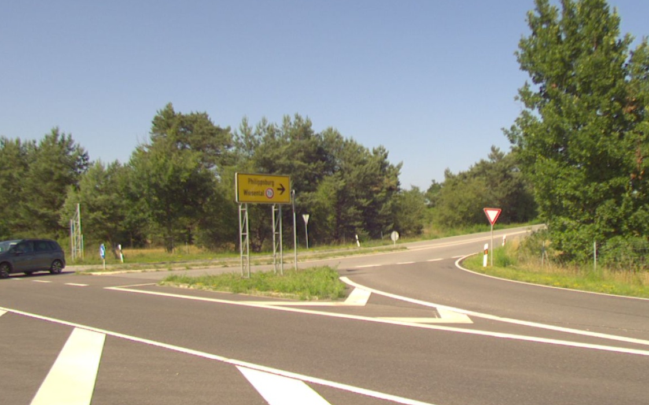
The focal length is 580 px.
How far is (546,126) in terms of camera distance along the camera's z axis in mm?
21595

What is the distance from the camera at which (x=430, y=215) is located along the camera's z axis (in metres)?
66.3

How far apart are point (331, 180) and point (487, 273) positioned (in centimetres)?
3393

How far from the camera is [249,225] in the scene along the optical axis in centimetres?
4337

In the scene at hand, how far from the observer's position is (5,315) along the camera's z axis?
11787 mm

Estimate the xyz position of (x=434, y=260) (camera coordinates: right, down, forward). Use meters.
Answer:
(5.97, 3.08, 31.00)

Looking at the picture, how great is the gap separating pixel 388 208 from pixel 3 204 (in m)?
36.9

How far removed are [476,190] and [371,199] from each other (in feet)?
44.3

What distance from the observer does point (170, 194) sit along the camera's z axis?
126 ft

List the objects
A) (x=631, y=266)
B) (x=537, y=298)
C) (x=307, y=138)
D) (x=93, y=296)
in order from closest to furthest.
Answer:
(x=537, y=298) < (x=93, y=296) < (x=631, y=266) < (x=307, y=138)

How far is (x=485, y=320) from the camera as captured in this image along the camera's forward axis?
993 cm

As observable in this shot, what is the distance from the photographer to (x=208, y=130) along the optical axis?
75315 millimetres

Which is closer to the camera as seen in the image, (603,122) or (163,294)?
(163,294)

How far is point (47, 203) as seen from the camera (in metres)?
56.0

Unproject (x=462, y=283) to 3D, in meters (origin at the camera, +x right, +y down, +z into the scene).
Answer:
(4.40, 2.50, 18.09)

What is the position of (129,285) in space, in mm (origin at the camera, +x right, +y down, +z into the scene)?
(-6364, 2657, 19118)

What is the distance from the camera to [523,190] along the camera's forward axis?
228ft

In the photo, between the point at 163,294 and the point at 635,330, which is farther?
the point at 163,294

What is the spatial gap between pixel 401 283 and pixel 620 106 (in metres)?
9.51

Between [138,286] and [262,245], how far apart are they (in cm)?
2963

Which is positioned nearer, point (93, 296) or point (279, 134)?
point (93, 296)

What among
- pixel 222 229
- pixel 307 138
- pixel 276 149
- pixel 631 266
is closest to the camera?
pixel 631 266

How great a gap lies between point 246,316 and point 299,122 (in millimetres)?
45464
